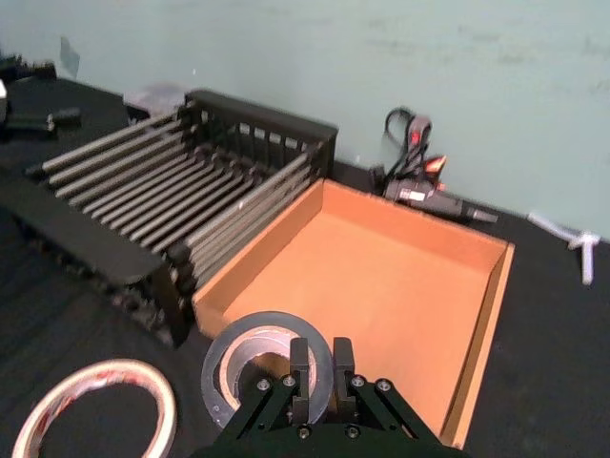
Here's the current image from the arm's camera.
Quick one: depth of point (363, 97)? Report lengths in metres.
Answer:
0.460 m
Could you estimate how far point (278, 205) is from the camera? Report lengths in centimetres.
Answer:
35.9 cm
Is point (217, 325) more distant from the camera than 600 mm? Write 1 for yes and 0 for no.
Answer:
0
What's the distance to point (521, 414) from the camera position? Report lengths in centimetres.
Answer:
25.8 cm
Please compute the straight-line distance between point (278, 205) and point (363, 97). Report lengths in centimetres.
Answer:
19.8 cm
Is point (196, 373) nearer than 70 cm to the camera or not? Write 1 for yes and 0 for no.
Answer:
1
